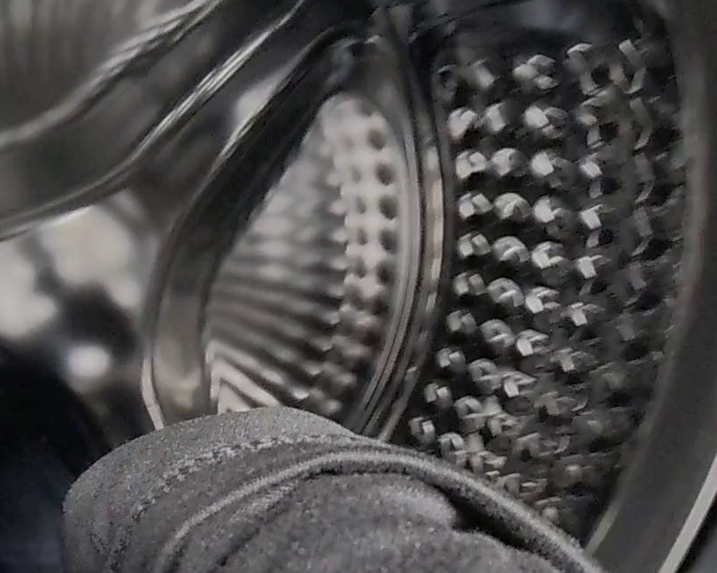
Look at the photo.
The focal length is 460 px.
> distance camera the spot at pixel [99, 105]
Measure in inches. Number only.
7.4
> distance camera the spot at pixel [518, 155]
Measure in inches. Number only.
11.4
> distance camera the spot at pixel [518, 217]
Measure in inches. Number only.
11.7
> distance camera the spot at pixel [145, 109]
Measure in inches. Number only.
7.9
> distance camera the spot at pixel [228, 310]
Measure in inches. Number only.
9.7
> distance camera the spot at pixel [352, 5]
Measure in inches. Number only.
11.2
